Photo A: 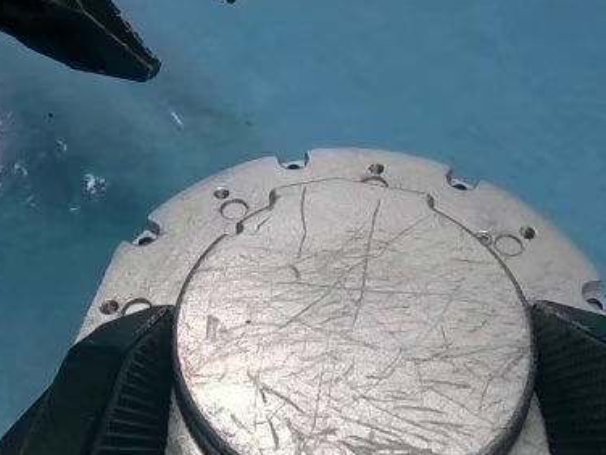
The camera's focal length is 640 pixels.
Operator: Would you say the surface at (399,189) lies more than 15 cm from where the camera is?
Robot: no
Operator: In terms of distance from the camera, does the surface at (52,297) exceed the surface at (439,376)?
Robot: yes
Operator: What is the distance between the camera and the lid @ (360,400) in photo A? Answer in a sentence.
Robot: The depth of the lid @ (360,400) in photo A is 8.9 cm.
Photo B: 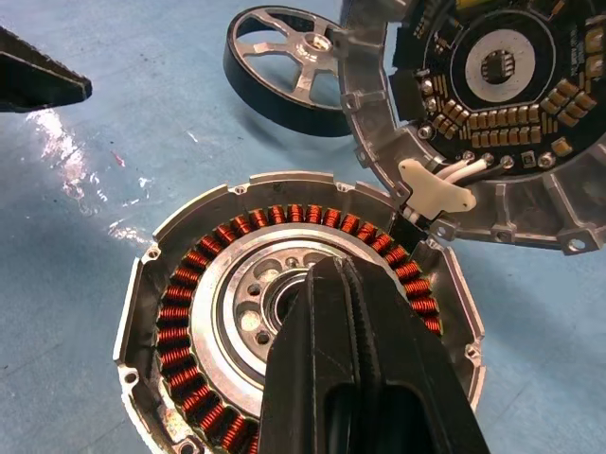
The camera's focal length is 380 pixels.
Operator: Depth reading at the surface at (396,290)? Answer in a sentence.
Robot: The camera is separated from the surface at (396,290) by 8.1 cm.
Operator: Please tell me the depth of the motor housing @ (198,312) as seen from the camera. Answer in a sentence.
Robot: The camera sees the motor housing @ (198,312) at a depth of 10.4 cm.
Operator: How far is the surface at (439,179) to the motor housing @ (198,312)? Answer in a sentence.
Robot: The straight-line distance between the surface at (439,179) and the motor housing @ (198,312) is 7.7 cm.
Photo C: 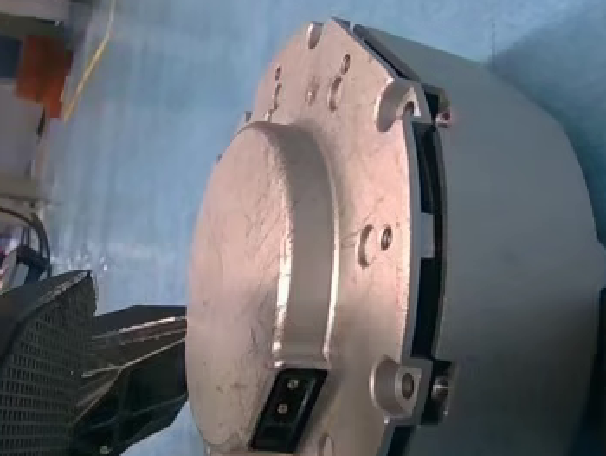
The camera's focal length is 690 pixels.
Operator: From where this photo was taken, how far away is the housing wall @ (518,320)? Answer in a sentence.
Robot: The camera is separated from the housing wall @ (518,320) by 8.8 cm.
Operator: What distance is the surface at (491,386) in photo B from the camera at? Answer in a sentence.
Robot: From the look of it, the surface at (491,386) in photo B is 12.1 cm from the camera.
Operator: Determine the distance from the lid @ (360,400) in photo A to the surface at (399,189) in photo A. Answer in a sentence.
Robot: The estimated distance from the surface at (399,189) in photo A to the lid @ (360,400) in photo A is 4.4 cm.
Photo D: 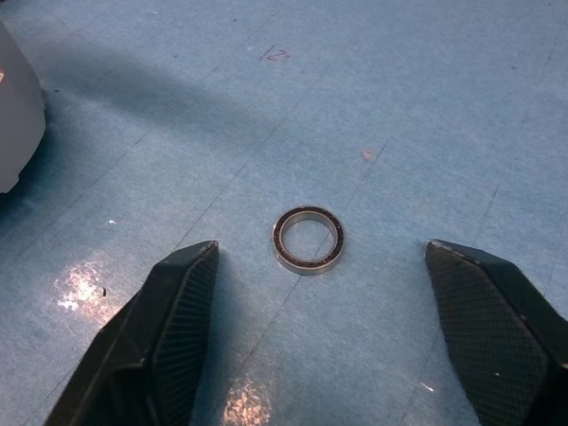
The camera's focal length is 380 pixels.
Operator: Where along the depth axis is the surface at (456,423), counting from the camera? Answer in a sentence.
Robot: The distance from the camera to the surface at (456,423) comes out to 8.4 cm.
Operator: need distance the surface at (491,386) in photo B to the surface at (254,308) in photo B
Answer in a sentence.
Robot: The distance from the surface at (491,386) in photo B to the surface at (254,308) in photo B is 8.3 cm.
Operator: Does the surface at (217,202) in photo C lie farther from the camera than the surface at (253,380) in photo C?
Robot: yes
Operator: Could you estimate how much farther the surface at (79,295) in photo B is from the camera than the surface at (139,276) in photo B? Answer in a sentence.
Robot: From the viewpoint, the surface at (79,295) in photo B is farther than the surface at (139,276) in photo B by approximately 3.4 cm.
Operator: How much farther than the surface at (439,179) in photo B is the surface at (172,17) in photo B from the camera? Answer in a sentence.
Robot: Measured from the camera, the surface at (172,17) in photo B sits behind the surface at (439,179) in photo B by 15.9 cm.
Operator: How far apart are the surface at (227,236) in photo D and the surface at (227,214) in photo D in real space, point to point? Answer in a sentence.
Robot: The surface at (227,236) in photo D and the surface at (227,214) in photo D are 0.8 cm apart.
